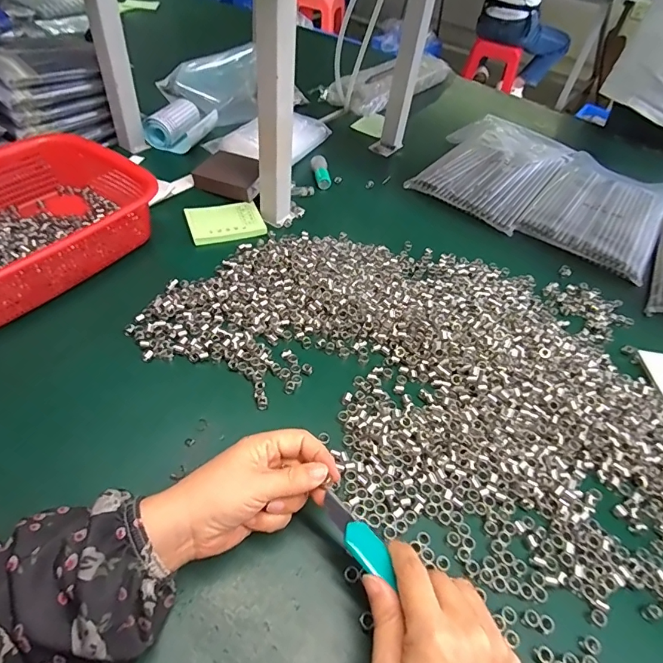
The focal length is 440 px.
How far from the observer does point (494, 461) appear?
396 mm

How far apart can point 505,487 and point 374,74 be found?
898 millimetres

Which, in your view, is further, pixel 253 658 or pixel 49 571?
pixel 253 658

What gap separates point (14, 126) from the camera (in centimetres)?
60.3

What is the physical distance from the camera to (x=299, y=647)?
29.6cm

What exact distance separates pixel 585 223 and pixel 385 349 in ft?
1.436

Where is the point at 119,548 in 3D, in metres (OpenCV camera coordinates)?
(-0.126, 0.129, 0.263)

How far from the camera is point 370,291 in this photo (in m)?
0.510

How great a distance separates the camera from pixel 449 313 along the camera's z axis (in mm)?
517

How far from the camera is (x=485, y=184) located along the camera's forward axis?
0.732m

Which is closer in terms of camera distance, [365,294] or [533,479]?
[533,479]

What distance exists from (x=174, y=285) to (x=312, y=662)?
1.258ft

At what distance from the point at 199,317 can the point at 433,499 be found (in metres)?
0.294

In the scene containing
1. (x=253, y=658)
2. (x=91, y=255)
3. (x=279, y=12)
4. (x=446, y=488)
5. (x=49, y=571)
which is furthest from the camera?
(x=91, y=255)

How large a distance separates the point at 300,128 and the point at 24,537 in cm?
67.7

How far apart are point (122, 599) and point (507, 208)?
691 mm

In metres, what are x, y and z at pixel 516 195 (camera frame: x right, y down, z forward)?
(0.302, -0.221, 0.723)

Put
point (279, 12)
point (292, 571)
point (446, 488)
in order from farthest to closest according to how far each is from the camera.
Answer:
1. point (279, 12)
2. point (446, 488)
3. point (292, 571)

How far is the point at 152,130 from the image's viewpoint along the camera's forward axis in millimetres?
738

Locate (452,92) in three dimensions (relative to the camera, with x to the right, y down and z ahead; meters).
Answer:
(0.310, -0.613, 1.138)

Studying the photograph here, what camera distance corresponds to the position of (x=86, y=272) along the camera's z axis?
49.6 cm

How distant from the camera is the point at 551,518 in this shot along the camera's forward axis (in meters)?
0.368

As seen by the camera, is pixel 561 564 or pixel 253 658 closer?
pixel 253 658
